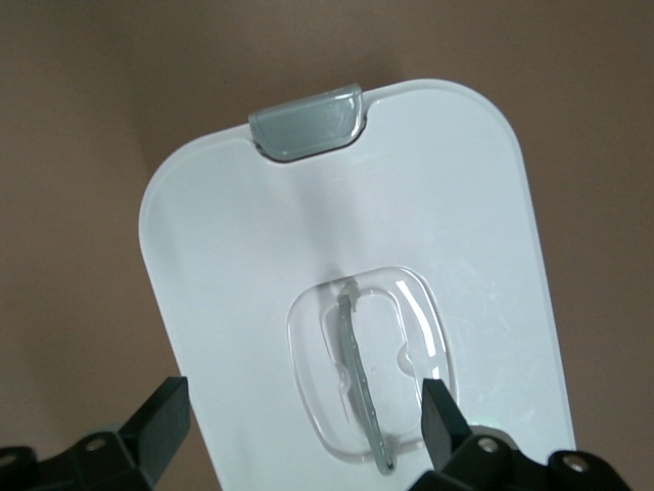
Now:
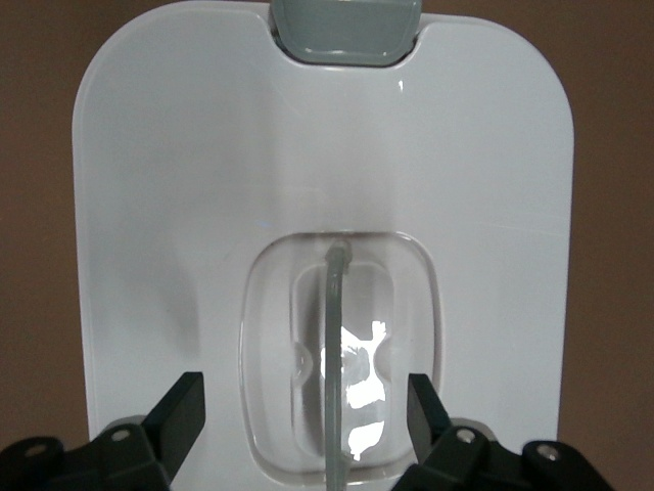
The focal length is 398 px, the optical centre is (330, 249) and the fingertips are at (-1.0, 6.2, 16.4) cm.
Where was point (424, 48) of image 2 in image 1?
[373, 122]
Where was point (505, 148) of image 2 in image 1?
[458, 178]
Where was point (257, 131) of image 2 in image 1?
[265, 221]
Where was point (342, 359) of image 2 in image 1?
[368, 370]
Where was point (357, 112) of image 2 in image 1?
[334, 185]
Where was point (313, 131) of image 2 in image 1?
[306, 209]
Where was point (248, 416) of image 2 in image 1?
[314, 421]
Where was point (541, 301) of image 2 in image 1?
[521, 289]
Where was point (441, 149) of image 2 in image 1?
[407, 193]
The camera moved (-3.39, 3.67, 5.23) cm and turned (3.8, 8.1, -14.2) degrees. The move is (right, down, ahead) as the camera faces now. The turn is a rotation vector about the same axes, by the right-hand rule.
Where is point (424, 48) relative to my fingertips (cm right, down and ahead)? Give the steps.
Same point in image 1: (373, 122)
Lens distortion: small
Without the rotation = (373, 122) rotated by (-3.8, -8.1, 14.2) degrees = (343, 159)
Parallax in y = 159 - 48 = 111 px
Pixels from centre = 159 - 249 = -90 px
Depth = (focal length · move down - pixels from centre · move ahead) / parallax = (398 · 3.67 - (-90) · 5.23) / 111 = (1460.66 - (-470.7)) / 111 = 1931.36 / 111 = 17.4 cm
Right of the camera = (x - centre x) · depth / focal length = (424 - 330) · 17.4 / 398 = 4.1 cm
Down from the camera = (y - centre y) · depth / focal length = (48 - 249) · 17.4 / 398 = -8.8 cm
From the fingertips = (right, down, depth) - fingertips = (4.1, -8.8, 17.4) - (-1.0, 6.2, 16.4) = (5.1, -15.0, 1.0) cm
Would the fingertips close on that exact spot? no
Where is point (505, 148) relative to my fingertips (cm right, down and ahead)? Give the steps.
Same point in image 1: (458, 178)
Lens distortion: small
Without the rotation = (458, 178) rotated by (-3.8, -8.1, 14.2) degrees = (408, 232)
Parallax in x = 408 - 505 = -97 px
Pixels from centre = 408 - 330 = 78 px
Depth = (focal length · move right - pixels from centre · move ahead) / parallax = (398 · (-3.39) - 78 · 5.23) / (-97) = (-1349.22 - 407.94) / (-97) = -1757.16 / (-97) = 18.1 cm
Right of the camera = (x - centre x) · depth / focal length = (505 - 330) · 18.1 / 398 = 8.0 cm
Down from the camera = (y - centre y) · depth / focal length = (148 - 249) · 18.1 / 398 = -4.6 cm
From the fingertips = (right, down, depth) - fingertips = (8.0, -4.6, 18.1) - (-1.0, 6.2, 16.4) = (9.0, -10.8, 1.7) cm
Would the fingertips close on that exact spot? no
